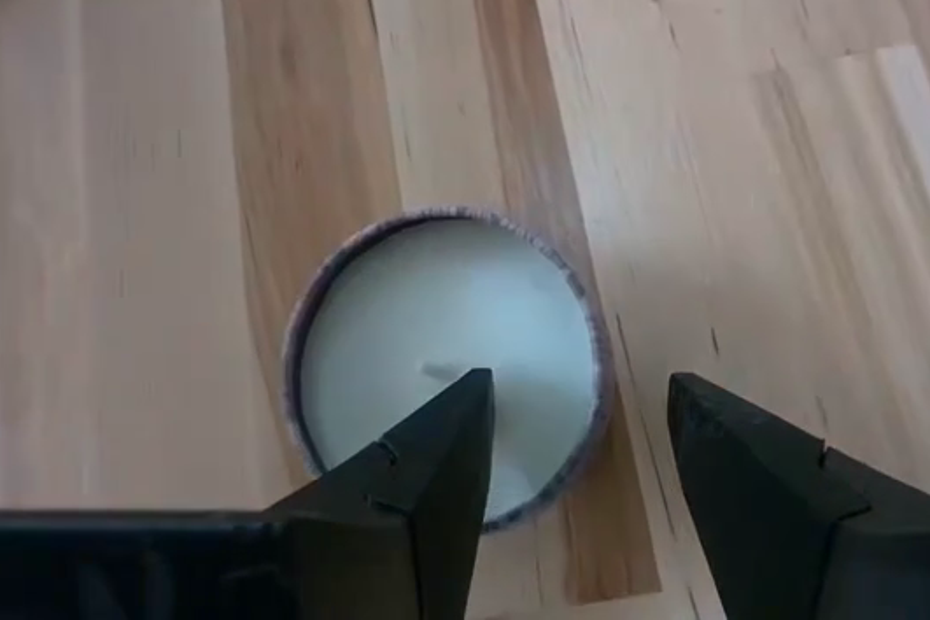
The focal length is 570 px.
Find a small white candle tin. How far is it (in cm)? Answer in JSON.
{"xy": [440, 356], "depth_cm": 11.0}
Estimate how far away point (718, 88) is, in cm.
14.2
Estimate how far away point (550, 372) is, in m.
0.105
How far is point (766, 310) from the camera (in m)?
0.131
